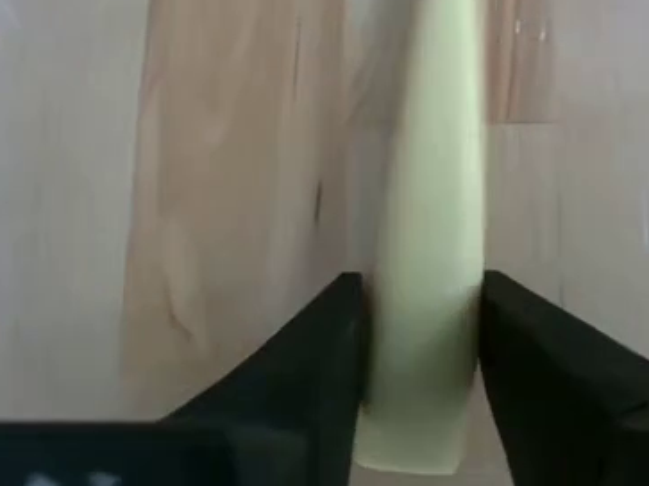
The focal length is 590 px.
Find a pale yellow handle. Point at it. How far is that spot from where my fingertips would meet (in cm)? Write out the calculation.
Where the fingertips would meet: pixel (432, 304), depth ≈ 10.9 cm
Pale yellow handle: pixel (429, 249), depth ≈ 9.5 cm
Ahead = object depth - fingertip depth = 9.5 - 10.9 = -1.4 cm
Right of the fingertips ≈ -0.2 cm
Down from the fingertips ≈ -1.1 cm
Straight-line distance = √(ahead² + right² + down²) = √((-1.4)² + (-0.2)² + (-1.1)²) = 1.8 cm
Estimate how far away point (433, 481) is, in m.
0.093
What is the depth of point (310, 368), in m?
0.069
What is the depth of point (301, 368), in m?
0.069
